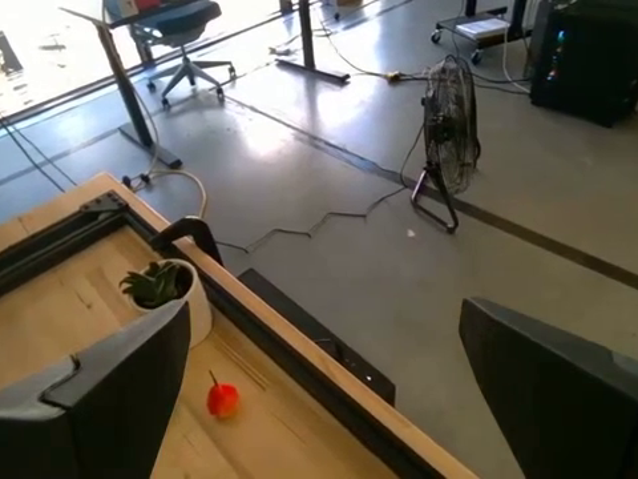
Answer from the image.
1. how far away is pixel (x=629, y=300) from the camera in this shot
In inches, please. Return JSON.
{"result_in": 59.7}
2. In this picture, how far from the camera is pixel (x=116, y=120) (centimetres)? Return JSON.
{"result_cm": 295.2}
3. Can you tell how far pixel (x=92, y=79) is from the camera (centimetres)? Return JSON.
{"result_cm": 343.9}
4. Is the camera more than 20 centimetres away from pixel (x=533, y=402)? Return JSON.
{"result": false}
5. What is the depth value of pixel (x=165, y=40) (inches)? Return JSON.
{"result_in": 109.8}
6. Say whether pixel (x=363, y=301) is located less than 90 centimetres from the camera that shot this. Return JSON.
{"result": false}
